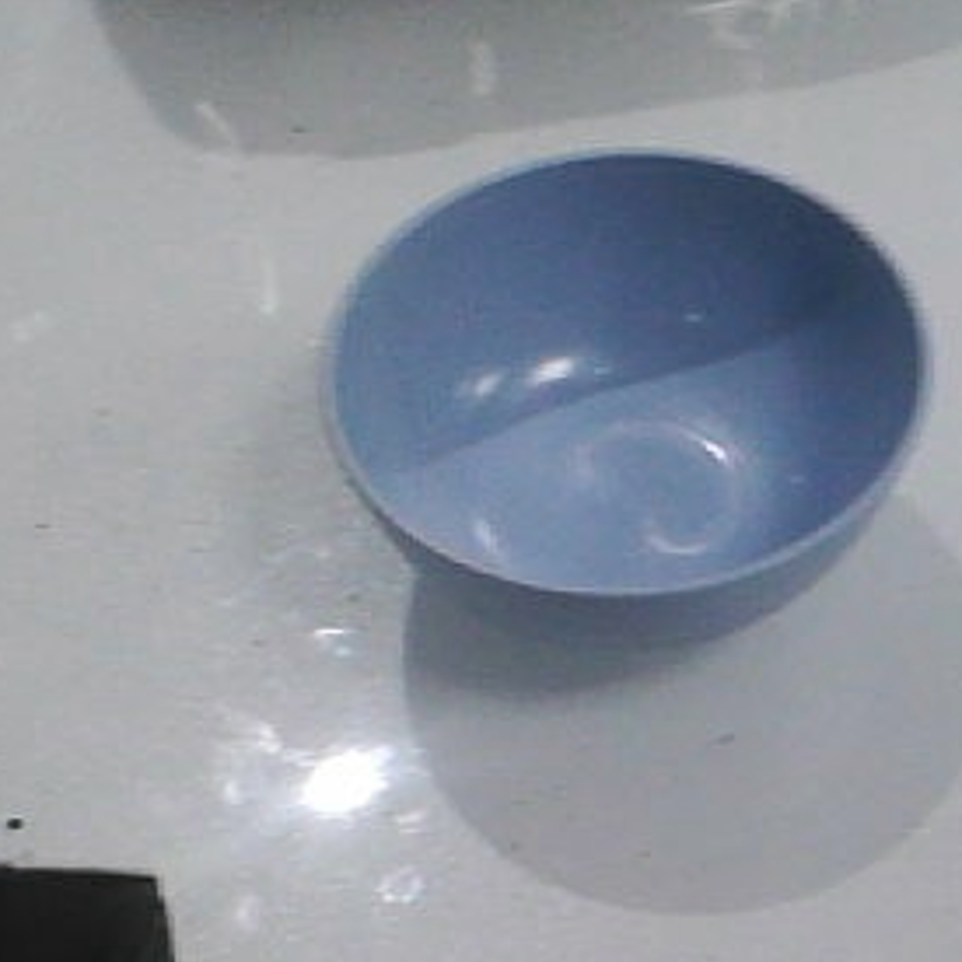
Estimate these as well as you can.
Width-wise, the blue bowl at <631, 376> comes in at 13.0 centimetres.
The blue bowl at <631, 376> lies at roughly 43.8 centimetres from the camera.
